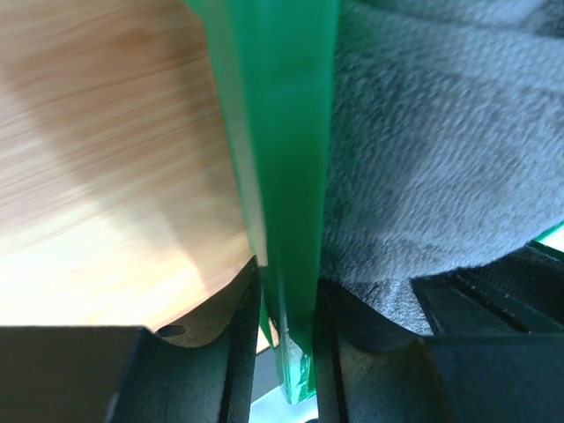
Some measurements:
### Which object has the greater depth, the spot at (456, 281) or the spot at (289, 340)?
The spot at (289, 340).

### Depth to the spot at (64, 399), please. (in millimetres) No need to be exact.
29 mm.

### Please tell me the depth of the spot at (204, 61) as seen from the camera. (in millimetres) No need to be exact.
95 mm.

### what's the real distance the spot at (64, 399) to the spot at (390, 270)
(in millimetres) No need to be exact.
104 mm.

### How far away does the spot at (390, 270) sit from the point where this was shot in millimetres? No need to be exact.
118 mm.

